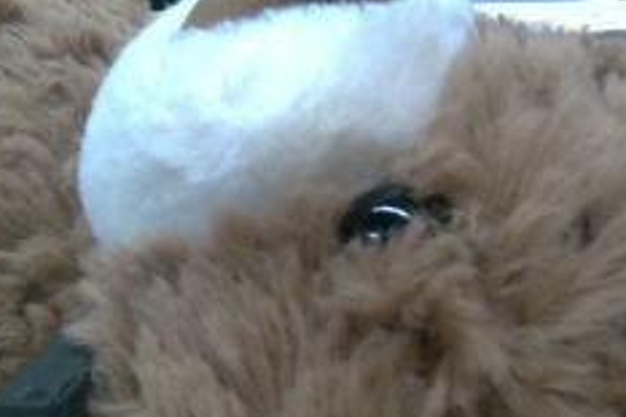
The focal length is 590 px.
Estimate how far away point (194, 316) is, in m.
0.07
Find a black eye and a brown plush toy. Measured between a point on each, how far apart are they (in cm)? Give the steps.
Black eye: at (390, 205), depth: about 7.2 cm
Brown plush toy: at (476, 329), depth: about 6.4 cm
Offset across the image: about 1.7 cm
Depth offset = 7.2 - 6.4 = 0.8 cm
Distance = sqrt(offset across the image^2 + depth offset^2) = sqrt(1.7^2 + 0.8^2) = 1.9 cm
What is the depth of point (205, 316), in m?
0.07
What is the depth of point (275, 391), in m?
0.07
